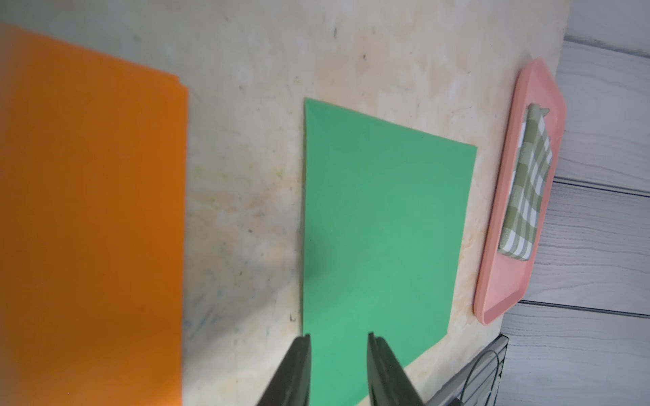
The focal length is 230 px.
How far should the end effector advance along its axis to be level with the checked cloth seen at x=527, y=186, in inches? 7.9 inches
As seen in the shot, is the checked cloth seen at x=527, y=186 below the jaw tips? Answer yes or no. no
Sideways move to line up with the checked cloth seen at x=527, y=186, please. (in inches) 9.5 inches right
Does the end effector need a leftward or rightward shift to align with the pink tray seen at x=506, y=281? right
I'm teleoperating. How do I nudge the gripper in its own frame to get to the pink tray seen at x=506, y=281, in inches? 10.3 inches right / 6.0 inches down / 7.7 inches forward
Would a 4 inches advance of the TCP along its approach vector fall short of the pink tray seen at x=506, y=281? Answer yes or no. yes
